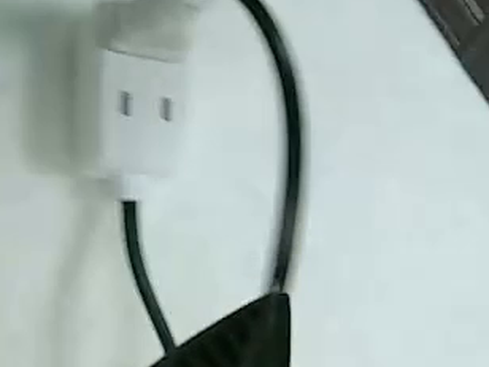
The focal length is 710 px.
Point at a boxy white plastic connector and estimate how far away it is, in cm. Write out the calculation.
Position in the image: (135, 38)
Edge pixels: (78, 81), (184, 94)
Size in pixels = √((184 − 78)² + (94 − 81)²) = 107 px
Physical size ≈ 3.0 cm
Depth = focal length × physical size / size in pixels = 710 × 3.0 / 107 = 19.9 cm
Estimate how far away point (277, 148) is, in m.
0.249
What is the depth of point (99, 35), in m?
0.207
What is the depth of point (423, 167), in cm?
28.6
